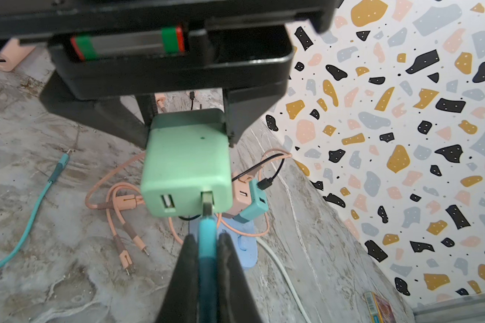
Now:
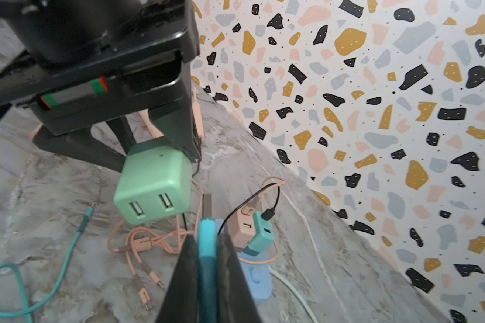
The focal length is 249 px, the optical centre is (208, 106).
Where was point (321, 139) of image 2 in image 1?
[314, 111]
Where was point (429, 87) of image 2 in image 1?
[435, 75]
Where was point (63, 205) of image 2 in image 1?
[30, 148]
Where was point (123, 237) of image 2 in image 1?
[103, 192]
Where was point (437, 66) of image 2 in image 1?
[450, 55]
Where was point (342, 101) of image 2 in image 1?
[344, 75]
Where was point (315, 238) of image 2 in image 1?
[295, 207]
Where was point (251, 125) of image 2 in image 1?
hidden
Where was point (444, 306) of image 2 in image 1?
[391, 274]
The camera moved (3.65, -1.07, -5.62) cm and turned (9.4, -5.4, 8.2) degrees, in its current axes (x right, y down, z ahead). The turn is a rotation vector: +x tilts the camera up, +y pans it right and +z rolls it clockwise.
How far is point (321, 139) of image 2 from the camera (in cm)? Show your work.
In image 1: (314, 111)
Lens distortion: small
With the camera's turn undone = (314, 111) rotated by (-9.4, 5.4, -8.2) degrees = (347, 135)
Parallax in x = 347 - 321 = 26 px
Pixels from centre = 347 - 208 = 139 px
Depth = (focal length * move right - pixels from centre * move ahead) / parallax = (249 * 3.65 - 139 * (-5.62)) / 26 = (908.85 - (-781.18)) / 26 = 1690.03 / 26 = 65.0 cm
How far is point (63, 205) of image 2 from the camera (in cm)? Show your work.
In image 1: (30, 148)
Lens distortion: small, but non-square pixels can throw off triangulation
Depth: about 31.9 cm
